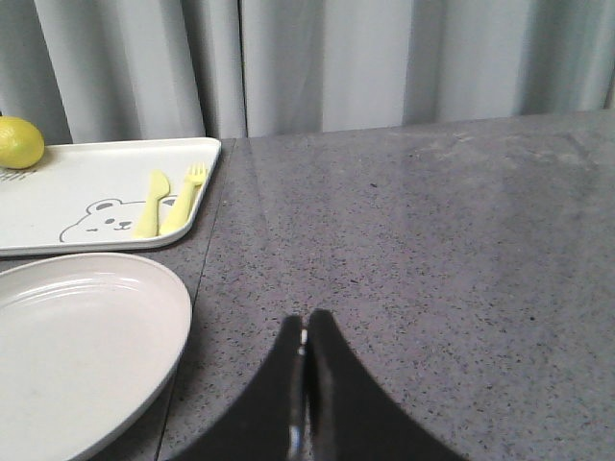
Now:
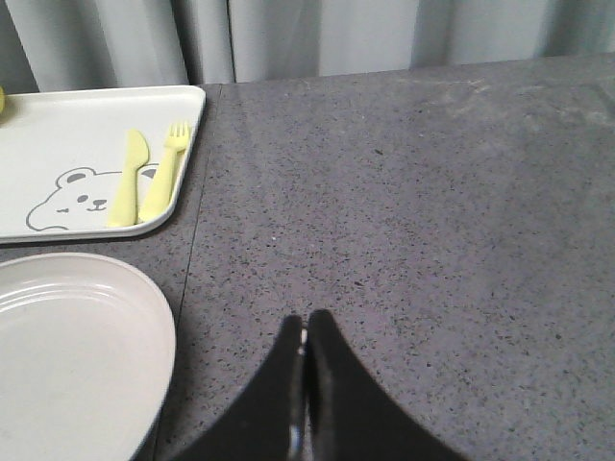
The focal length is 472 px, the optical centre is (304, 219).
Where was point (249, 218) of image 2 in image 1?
[257, 234]
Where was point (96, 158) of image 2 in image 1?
[123, 192]
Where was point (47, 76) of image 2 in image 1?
[81, 132]
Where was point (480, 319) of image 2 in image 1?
[463, 306]
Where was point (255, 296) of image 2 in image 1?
[261, 291]
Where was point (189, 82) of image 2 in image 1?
[207, 135]
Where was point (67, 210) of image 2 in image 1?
[96, 230]
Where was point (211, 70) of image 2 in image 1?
[227, 128]
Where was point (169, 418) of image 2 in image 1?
[183, 381]
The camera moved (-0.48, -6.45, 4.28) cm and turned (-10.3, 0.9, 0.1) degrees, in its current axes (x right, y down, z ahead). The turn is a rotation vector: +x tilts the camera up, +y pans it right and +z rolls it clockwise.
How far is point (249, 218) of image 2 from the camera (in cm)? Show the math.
Match in image 1: (257, 234)
Lens distortion: small
Without the rotation = (257, 234) rotated by (10.3, -0.9, -0.1) degrees = (249, 149)
Disparity in y = 149 - 218 = -69 px
Pixels from centre = 149 - 219 = -70 px
Depth = (focal length · move down - pixels from centre · move ahead) / disparity = (472 · (-6.45) - (-70) · 4.28) / (-69) = (-3044.4 - (-299.6)) / (-69) = -2744.8 / (-69) = 39.8 cm
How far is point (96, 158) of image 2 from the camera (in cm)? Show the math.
Match in image 1: (123, 192)
Lens distortion: small
Without the rotation = (123, 192) rotated by (10.3, -0.9, -0.1) degrees = (109, 105)
Disparity in y = 105 - 158 = -53 px
Pixels from centre = 105 - 219 = -114 px
Depth = (focal length · move down - pixels from centre · move ahead) / disparity = (472 · (-6.45) - (-114) · 4.28) / (-53) = (-3044.4 - (-487.92)) / (-53) = -2556.48 / (-53) = 48.2 cm
